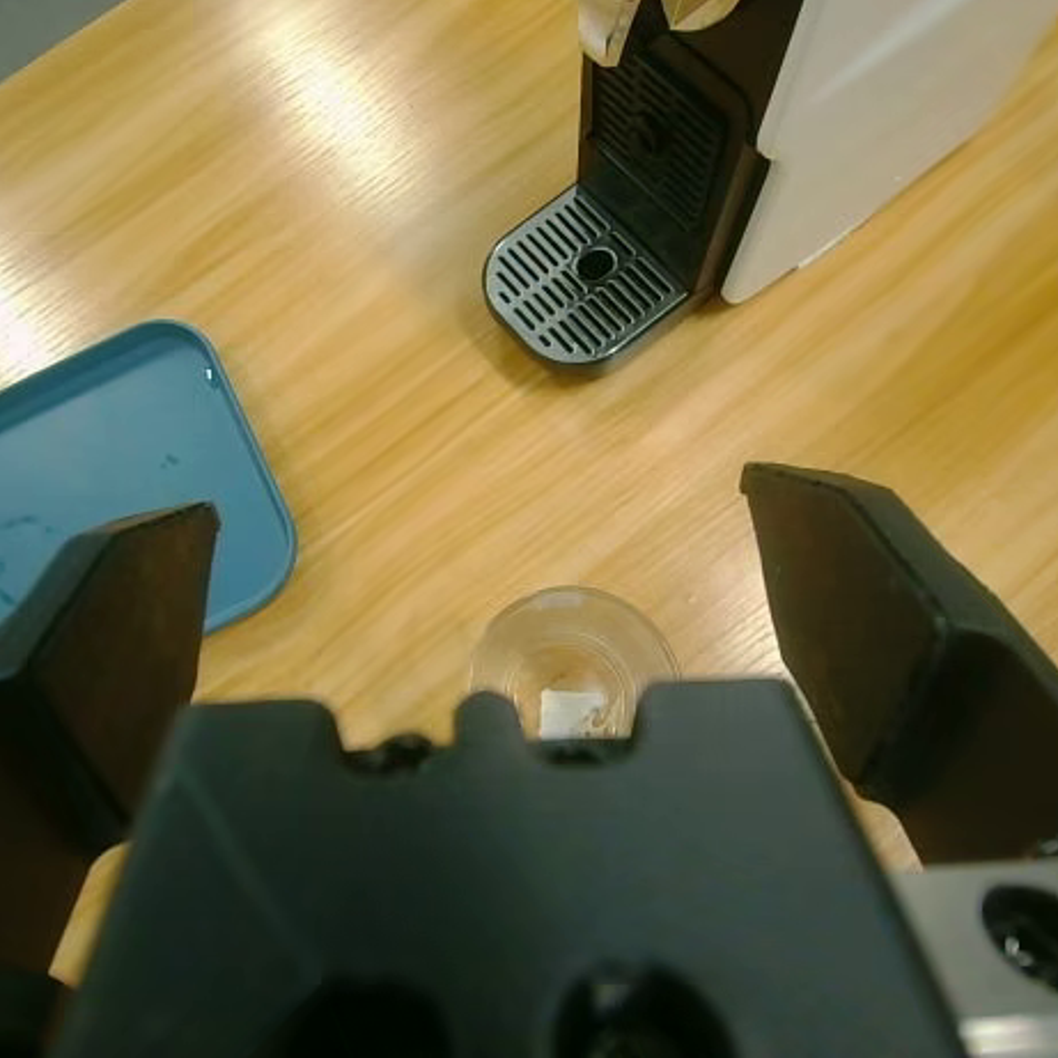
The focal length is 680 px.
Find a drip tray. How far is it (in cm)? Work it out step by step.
Position in the image: (572, 283)
Endpoints: (524, 342), (630, 237)
Size in the image = sqrt((630 - 524)**2 + (342 - 237)**2) = 149 px
Real size ~ 7.4 cm
Distance = focal length * real size / size in the image = 680 * 7.4 / 149 = 33.8 cm
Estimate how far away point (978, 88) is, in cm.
30.0
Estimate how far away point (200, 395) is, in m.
0.355
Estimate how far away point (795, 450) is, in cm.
32.1
